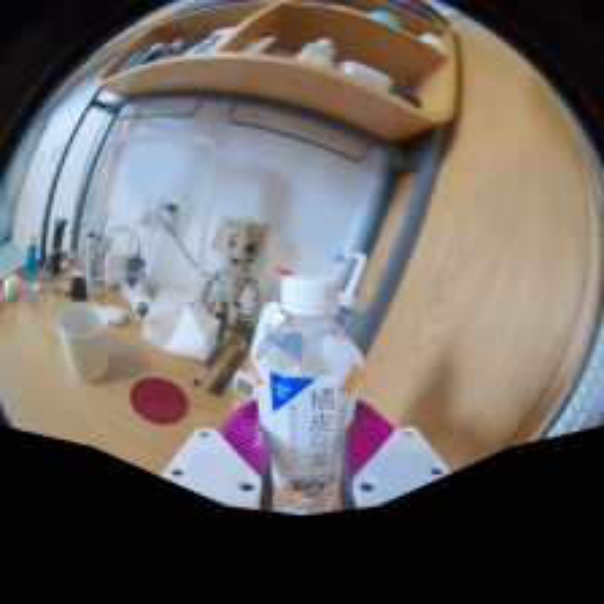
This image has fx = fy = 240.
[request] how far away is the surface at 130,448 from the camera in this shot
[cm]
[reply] Approx. 16.4 cm.
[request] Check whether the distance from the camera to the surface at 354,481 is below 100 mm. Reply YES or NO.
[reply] YES.
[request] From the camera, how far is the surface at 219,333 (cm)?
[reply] Approx. 45.1 cm.
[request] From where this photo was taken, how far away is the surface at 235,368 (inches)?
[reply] Approx. 15.8 in.
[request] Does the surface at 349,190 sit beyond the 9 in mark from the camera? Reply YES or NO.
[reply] YES.
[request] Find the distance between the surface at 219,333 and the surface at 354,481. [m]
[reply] Approx. 0.432 m.
